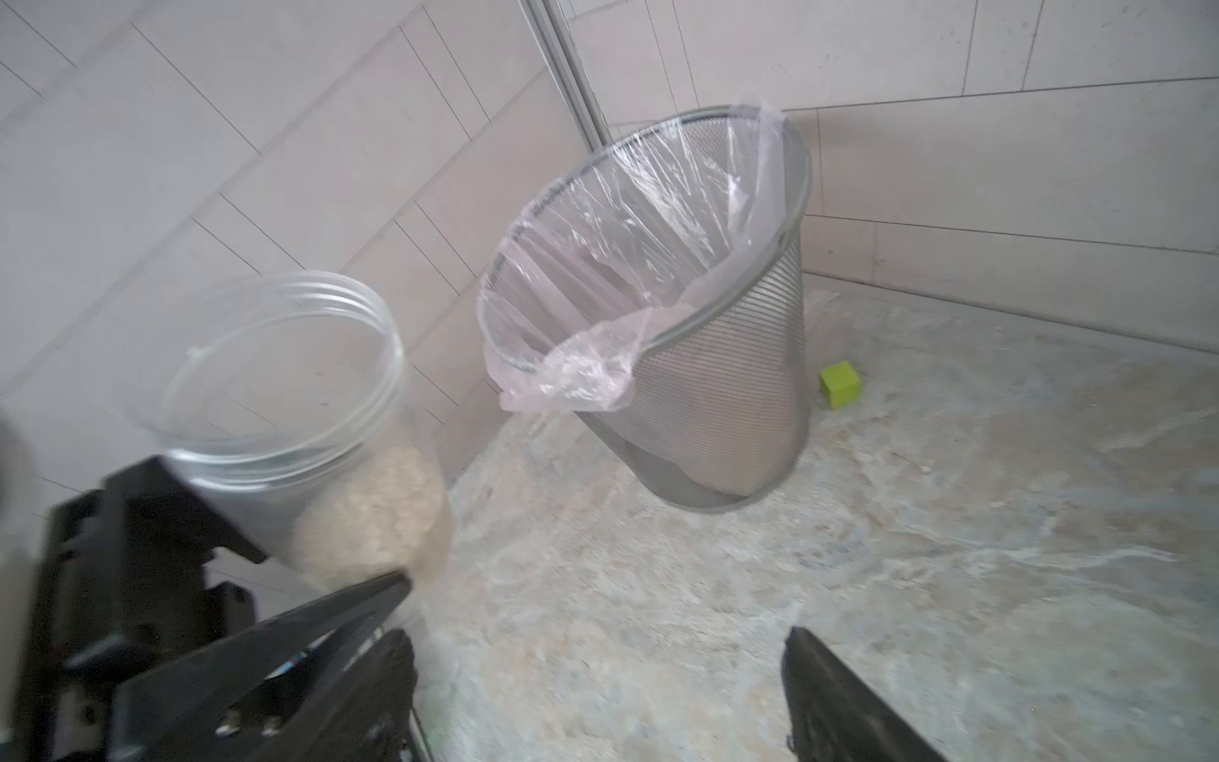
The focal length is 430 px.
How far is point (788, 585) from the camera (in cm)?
40.4
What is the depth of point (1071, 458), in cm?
35.6
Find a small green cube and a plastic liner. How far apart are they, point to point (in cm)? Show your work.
Small green cube: pixel (840, 379), depth ≈ 45.2 cm
Plastic liner: pixel (645, 233), depth ≈ 42.7 cm
Difference in the image plane ≈ 24.9 cm
Depth difference = 45.2 - 42.7 = 2.5 cm
Distance = √(difference in the image plane² + depth difference²) = √(24.9² + 2.5²) = 25.0 cm
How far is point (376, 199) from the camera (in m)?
0.565
